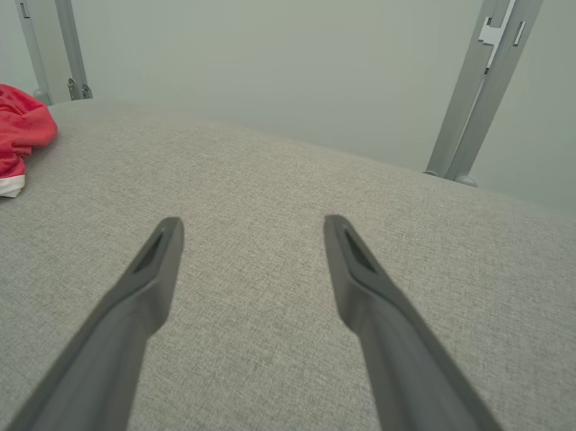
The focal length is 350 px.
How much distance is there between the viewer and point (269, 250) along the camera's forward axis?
0.858ft

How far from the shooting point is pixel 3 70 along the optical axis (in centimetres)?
67.9

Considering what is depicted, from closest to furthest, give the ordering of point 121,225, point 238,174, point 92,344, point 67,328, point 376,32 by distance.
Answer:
1. point 92,344
2. point 67,328
3. point 121,225
4. point 238,174
5. point 376,32

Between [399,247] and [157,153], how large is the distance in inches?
10.14

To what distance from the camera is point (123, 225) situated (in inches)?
10.54

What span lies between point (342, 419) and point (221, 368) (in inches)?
2.56

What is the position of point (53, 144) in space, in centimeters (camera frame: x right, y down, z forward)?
(-26.8, -8.1, 36.6)

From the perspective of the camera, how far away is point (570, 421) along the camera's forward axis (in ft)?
0.624

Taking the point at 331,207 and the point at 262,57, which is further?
the point at 262,57

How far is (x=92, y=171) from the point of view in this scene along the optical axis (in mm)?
327

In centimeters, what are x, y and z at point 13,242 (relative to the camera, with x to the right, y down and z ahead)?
(-20.8, 2.1, 24.1)

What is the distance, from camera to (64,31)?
0.787 meters

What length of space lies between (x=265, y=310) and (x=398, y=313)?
0.150 m

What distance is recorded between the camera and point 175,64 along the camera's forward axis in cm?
75.2

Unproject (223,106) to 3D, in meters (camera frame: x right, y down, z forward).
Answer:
(-0.144, -0.244, 0.764)

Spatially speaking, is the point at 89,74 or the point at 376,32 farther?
the point at 89,74

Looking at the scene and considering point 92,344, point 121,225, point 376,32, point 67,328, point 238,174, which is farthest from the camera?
point 376,32

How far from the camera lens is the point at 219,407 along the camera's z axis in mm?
176

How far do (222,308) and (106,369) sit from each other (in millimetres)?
157

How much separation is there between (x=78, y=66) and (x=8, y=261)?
0.833 meters

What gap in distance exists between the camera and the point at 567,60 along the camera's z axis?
1.692 ft

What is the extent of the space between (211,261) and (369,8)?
51.7 cm
